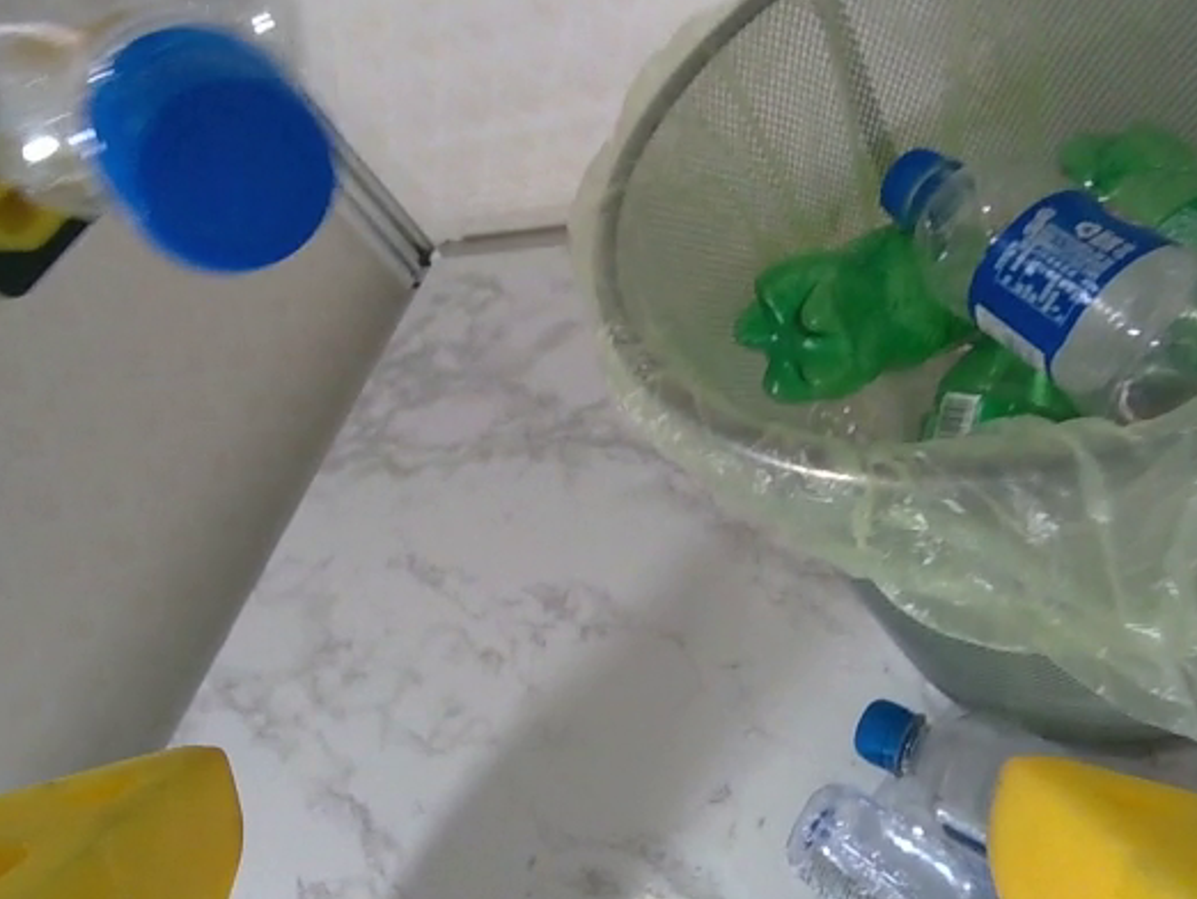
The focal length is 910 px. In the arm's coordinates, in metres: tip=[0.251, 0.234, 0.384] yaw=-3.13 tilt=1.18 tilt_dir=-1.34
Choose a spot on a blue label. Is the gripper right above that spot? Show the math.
Blue label: pixel (1081, 262)
Spot straight below the gripper: below the picture
Error right in the picture: about 0.089 m
Error up in the picture: about 0.198 m
Picture right, in the arm's axes = (cos(yaw), sin(yaw)) = (cos(-3.13), sin(-3.13)) = (-1.000, -0.012)
Picture up, in the arm's axes = (-sin(yaw), cos(yaw)) = (0.012, -1.000)
Move = error right * picture right + error up * picture up = 0.089 * (-1.000, -0.012) + 0.198 * (0.012, -1.000) = (-0.087, -0.199) m
Goal = tip + move = (0.251, 0.234) + (-0.087, -0.199) = (0.164, 0.035) m
Length of the move = sqrt((-0.087)^2 + (-0.199)^2) = 0.217 m
Lined up (within 0.02 m)? 0.217 >= 0.02, so no
